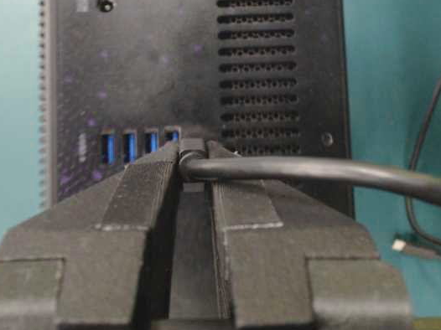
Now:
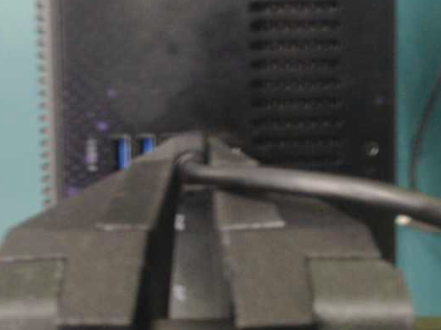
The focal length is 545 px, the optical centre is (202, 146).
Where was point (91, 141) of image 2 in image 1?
[82, 136]
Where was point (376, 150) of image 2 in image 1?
[330, 140]
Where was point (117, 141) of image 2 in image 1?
[105, 136]
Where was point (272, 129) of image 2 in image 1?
[240, 123]
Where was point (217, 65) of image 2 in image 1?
[190, 69]
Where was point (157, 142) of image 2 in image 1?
[138, 137]
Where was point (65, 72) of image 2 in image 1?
[61, 77]
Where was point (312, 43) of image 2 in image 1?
[272, 50]
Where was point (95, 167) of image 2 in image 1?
[84, 158]
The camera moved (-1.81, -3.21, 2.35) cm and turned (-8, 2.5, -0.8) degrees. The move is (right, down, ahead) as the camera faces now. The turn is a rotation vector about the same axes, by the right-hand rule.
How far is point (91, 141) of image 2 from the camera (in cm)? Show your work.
In image 1: (82, 136)
Lens distortion: small
Without the rotation = (82, 136) rotated by (8, -2.5, 0.8) degrees = (56, 57)
Shift in y = 57 - 141 = -84 px
Pixels from centre = 57 - 146 = -89 px
Depth = (focal length × move down - pixels from centre × move ahead) / shift = (545 × (-3.21) - (-89) × 2.35) / (-84) = (-1749.45 - (-209.15)) / (-84) = -1540.3 / (-84) = 18.3 cm
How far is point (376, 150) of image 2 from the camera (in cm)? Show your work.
In image 1: (330, 140)
Lens distortion: small
Without the rotation = (330, 140) rotated by (8, -2.5, 0.8) degrees = (307, 65)
Shift in y = 65 - 150 = -85 px
Pixels from centre = 65 - 146 = -81 px
Depth = (focal length × move down - pixels from centre × move ahead) / shift = (545 × (-3.21) - (-81) × 2.35) / (-85) = (-1749.45 - (-190.35)) / (-85) = -1559.1 / (-85) = 18.3 cm
